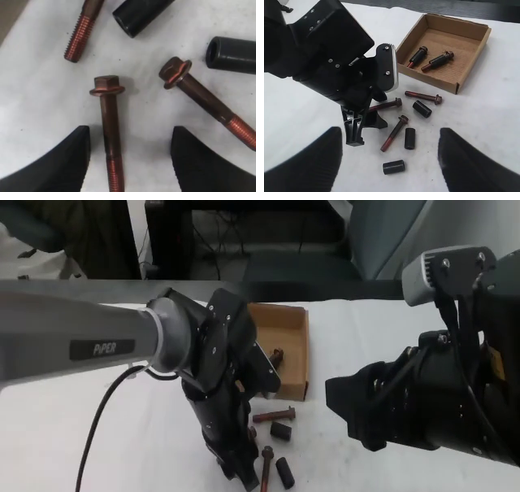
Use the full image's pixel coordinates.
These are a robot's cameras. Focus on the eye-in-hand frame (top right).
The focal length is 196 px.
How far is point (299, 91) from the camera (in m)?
0.469
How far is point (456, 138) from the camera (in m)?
0.102
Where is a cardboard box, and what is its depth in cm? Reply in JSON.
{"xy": [452, 44], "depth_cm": 44.3}
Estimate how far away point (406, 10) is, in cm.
54.1
